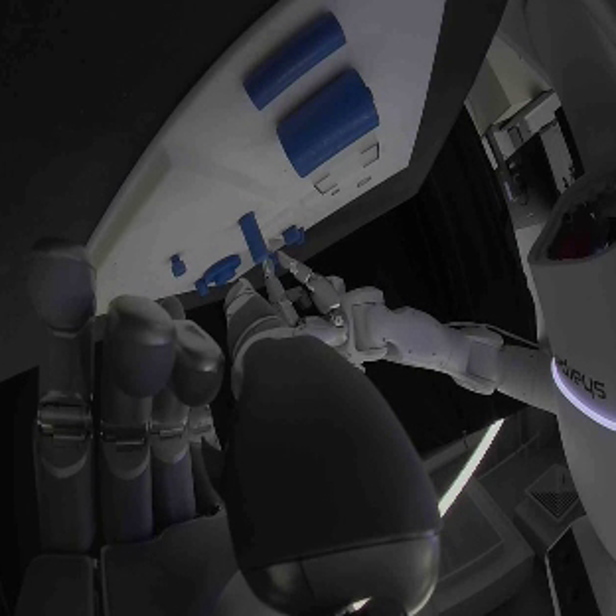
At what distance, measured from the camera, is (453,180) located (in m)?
1.318

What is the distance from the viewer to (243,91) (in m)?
0.110

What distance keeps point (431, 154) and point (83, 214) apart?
509mm

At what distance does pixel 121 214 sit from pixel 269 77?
3.81 inches

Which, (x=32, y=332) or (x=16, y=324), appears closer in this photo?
(x=16, y=324)

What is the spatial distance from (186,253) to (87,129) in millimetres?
163

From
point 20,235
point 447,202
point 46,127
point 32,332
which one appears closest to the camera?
point 46,127

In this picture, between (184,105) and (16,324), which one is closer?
(184,105)

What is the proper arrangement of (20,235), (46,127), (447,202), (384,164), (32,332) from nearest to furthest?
(46,127)
(20,235)
(32,332)
(384,164)
(447,202)

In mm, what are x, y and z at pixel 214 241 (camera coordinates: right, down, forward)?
(-91, -55, 253)

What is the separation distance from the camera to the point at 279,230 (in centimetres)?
35.5

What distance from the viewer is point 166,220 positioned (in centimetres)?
16.1

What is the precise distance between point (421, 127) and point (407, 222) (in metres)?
1.218

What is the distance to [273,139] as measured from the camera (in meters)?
0.162

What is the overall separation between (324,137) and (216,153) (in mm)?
60

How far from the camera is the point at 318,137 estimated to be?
0.140m

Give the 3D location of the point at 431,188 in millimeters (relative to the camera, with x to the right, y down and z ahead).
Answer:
(672, -513, 1353)

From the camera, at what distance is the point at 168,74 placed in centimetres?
8.2

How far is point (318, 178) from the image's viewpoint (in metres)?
0.227

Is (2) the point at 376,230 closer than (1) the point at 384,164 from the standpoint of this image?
No

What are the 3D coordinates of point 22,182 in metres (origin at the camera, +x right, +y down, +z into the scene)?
(-0.111, -0.049, 0.064)

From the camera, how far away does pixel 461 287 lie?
1.451 metres

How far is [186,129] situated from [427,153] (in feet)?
1.417
